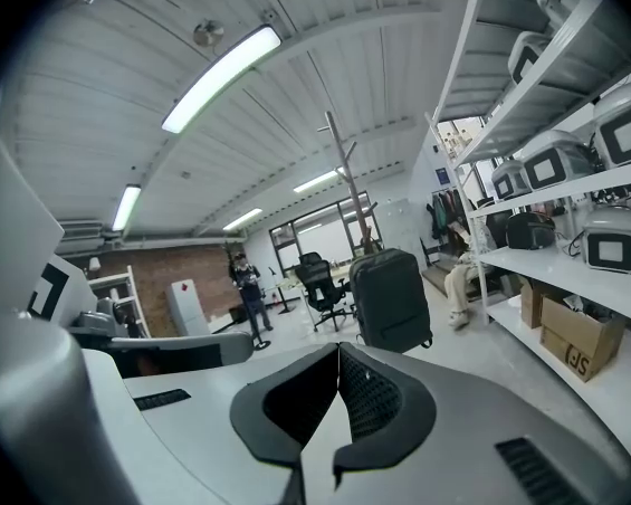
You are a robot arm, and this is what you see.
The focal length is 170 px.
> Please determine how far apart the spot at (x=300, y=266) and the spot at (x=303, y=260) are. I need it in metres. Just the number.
0.08
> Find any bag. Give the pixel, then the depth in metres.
(x=390, y=298), 0.55 meters
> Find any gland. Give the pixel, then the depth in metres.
No gland visible.
